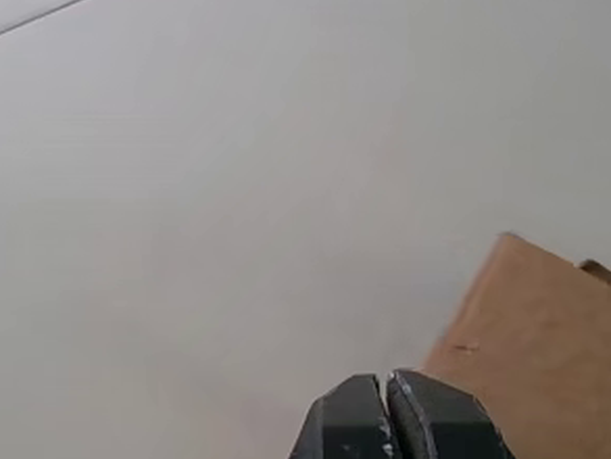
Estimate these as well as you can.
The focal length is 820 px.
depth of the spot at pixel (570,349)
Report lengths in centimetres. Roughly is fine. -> 12 centimetres or so.
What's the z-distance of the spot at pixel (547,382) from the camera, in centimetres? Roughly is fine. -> About 11 centimetres from the camera.
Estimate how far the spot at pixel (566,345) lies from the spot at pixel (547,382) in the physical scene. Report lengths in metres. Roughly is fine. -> 0.01 metres or so.
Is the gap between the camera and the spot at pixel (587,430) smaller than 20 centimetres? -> yep
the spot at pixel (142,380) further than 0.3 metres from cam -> nope
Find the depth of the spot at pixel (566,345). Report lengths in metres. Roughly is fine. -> Close to 0.12 metres.
